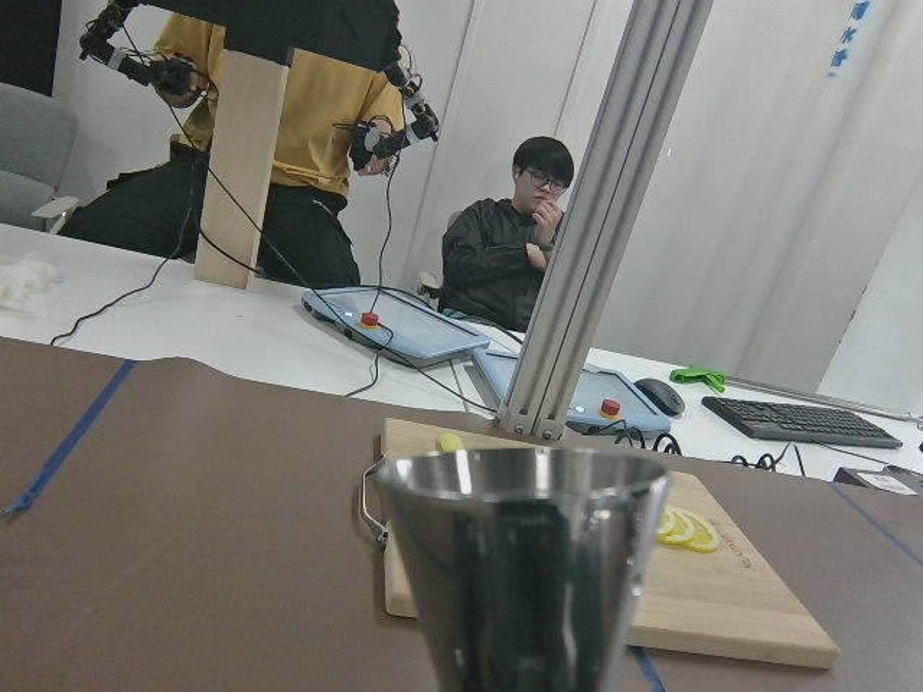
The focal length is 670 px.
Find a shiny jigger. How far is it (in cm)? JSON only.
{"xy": [527, 544], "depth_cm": 11.8}
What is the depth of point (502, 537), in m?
0.12
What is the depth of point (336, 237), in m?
1.53
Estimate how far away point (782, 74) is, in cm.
258.2
